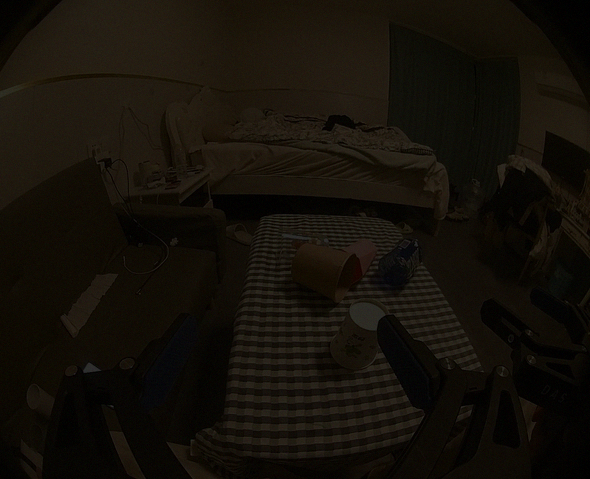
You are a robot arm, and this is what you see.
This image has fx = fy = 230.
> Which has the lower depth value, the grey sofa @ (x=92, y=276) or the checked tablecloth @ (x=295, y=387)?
the checked tablecloth
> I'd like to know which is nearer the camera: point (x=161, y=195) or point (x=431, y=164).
point (x=161, y=195)
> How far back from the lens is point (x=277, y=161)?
1.429m
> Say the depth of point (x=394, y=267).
0.385m
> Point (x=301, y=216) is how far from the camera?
0.641m
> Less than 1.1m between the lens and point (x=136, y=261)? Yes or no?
yes
